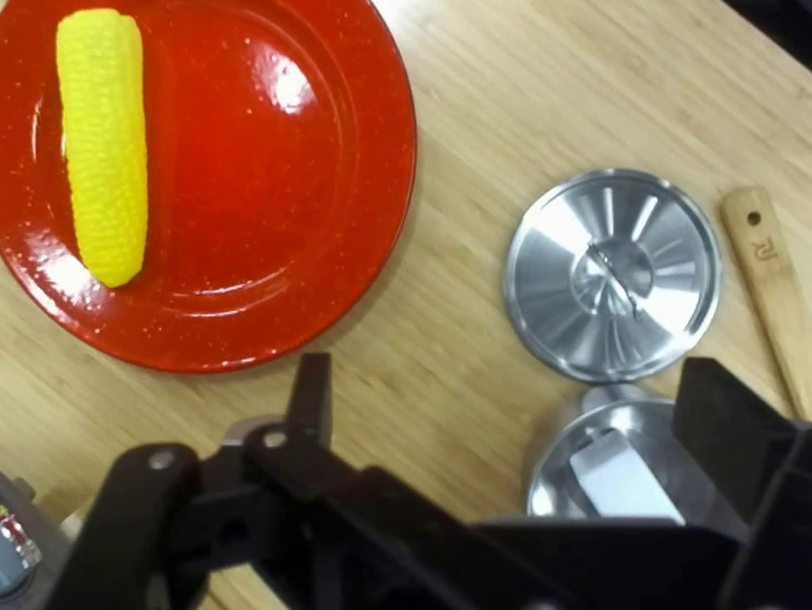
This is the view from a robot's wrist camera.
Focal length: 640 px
Let me know whether the round steel lid at x=612, y=263 exceeds 77 mm in width.

yes

How far into the scene is the round steel lid at x=612, y=263, counting from the camera?

368 mm

